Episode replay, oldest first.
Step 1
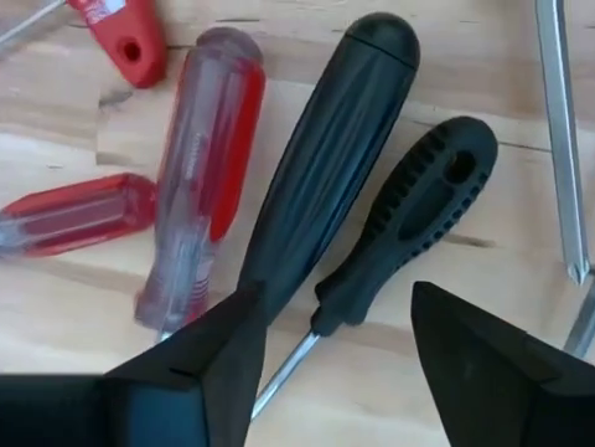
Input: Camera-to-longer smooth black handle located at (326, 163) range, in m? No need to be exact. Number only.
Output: 0.12
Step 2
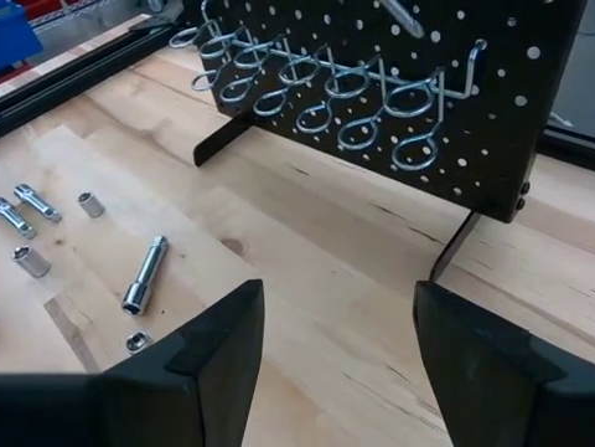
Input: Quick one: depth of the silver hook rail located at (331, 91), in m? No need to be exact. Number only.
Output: 0.29
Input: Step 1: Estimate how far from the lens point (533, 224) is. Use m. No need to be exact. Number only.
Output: 0.14
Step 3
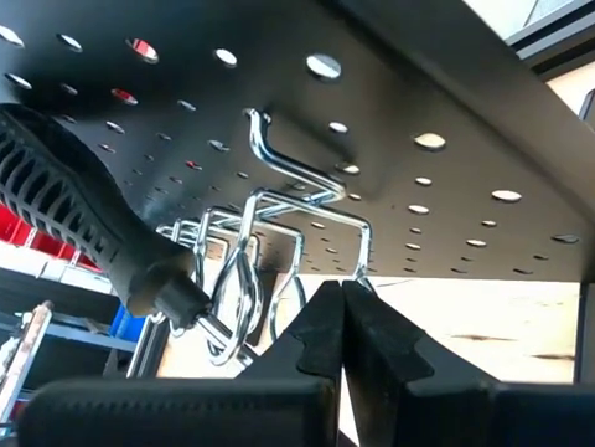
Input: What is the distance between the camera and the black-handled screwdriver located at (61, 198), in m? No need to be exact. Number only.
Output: 0.11
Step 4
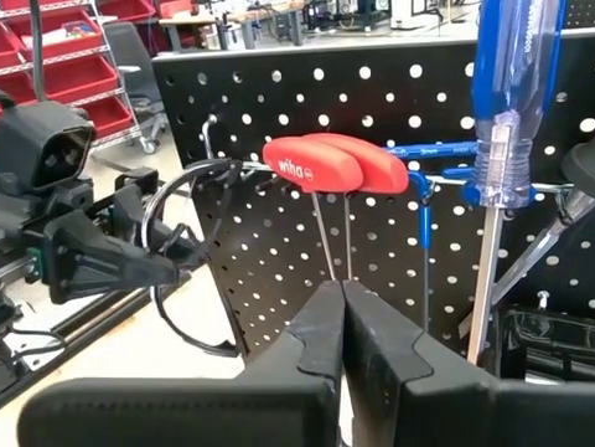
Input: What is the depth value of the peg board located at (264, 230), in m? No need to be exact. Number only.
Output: 0.29
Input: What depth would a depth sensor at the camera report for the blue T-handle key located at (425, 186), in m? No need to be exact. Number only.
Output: 0.20
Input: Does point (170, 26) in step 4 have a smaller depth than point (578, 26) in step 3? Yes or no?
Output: No
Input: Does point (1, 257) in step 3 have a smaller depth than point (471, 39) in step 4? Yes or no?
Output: No
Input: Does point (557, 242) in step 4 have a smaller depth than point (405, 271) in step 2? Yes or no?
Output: Yes
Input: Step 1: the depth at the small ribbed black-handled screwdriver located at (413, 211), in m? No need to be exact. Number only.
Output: 0.13
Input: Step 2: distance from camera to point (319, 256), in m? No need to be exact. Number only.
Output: 0.30
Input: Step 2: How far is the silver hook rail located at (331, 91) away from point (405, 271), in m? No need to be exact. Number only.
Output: 0.14
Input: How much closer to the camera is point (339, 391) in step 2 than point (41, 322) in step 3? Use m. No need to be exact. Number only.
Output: 1.80
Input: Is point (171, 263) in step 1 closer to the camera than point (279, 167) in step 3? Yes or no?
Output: No
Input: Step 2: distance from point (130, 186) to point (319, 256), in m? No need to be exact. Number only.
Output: 0.22
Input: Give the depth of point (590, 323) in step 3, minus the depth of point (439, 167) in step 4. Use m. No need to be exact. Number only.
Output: -0.08
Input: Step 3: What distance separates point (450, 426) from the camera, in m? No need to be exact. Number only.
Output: 0.04
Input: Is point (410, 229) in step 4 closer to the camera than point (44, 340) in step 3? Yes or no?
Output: Yes
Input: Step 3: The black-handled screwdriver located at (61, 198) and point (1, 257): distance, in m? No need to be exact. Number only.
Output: 3.66
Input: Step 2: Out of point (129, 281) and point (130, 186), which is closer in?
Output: point (129, 281)
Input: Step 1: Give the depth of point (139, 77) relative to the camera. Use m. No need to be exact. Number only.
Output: 0.14
